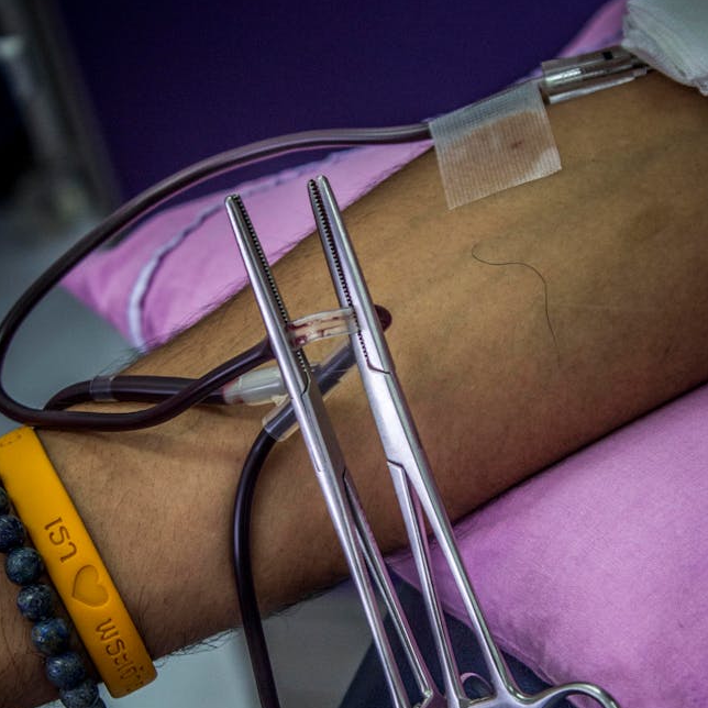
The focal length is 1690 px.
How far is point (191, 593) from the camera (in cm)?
40.2
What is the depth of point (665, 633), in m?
0.361
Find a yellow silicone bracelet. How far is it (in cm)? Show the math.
Location: (72, 563)
Edge pixels: (8, 434), (136, 688)
Apparent size = sqrt((136 - 8)^2 + (688 - 434)^2) = 284 px
Actual size ≈ 6.5 cm
Depth = focal length * actual size / apparent size = 1690 * 6.5 / 284 = 38.7 cm
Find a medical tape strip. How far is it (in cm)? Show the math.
Location: (495, 144)
Edge pixels: (440, 175), (546, 114)
Apparent size = sqrt((546 - 440)^2 + (175 - 114)^2) = 122 px
Actual size ≈ 3.1 cm
Depth = focal length * actual size / apparent size = 1690 * 3.1 / 122 = 42.9 cm
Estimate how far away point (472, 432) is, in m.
0.413
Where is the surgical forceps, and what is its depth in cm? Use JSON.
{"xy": [379, 588], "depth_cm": 36.8}
